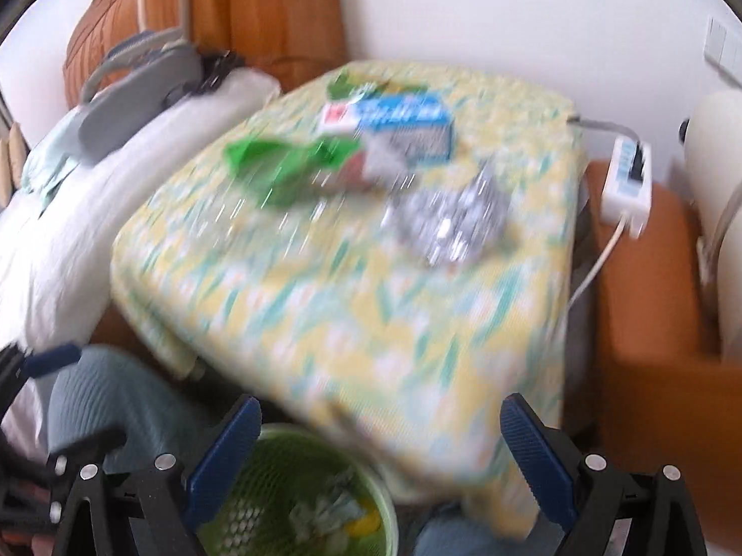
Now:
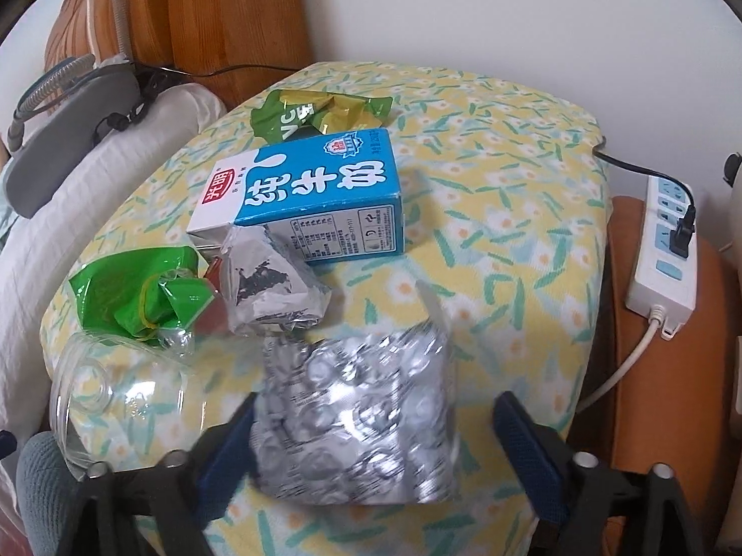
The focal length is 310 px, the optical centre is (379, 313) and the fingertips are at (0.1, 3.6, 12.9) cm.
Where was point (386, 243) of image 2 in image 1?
[443, 150]
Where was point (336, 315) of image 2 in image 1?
[418, 183]
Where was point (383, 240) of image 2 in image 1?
[441, 147]
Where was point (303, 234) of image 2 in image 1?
[397, 139]
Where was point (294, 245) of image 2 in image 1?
[390, 146]
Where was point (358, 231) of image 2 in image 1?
[428, 140]
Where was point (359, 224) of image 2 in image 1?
[429, 135]
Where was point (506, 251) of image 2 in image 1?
[512, 162]
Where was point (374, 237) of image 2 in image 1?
[436, 145]
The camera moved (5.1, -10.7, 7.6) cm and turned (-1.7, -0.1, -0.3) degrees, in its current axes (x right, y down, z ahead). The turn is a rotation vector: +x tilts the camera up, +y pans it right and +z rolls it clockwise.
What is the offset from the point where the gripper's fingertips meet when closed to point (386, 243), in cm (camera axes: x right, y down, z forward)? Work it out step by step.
Match in image 1: (443, 150)
Lens distortion: too large to triangulate
Depth by eye ≈ 14.9 cm
Right of the camera = (x - centre x) · depth / focal length = (386 - 379) · 14.9 / 310 = 0.3 cm
Down from the camera = (y - centre y) · depth / focal length = (243 - 313) · 14.9 / 310 = -3.4 cm
From the fingertips = (right, down, depth) - fingertips = (0.3, -3.4, 14.9) - (0.1, 3.6, 12.9) = (0.2, -7.0, 2.0) cm
Between the fingers? no
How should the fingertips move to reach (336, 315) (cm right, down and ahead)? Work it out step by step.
Match in image 1: (418, 183)
Lens distortion: too large to triangulate
Depth by eye ≈ 14.4 cm
Right of the camera = (x - centre x) · depth / focal length = (336 - 379) · 14.4 / 310 = -2.0 cm
Down from the camera = (y - centre y) · depth / focal length = (315 - 313) · 14.4 / 310 = 0.1 cm
From the fingertips = (right, down, depth) - fingertips = (-2.0, 0.1, 14.4) - (0.1, 3.6, 12.9) = (-2.1, -3.5, 1.5) cm
Between the fingers? no
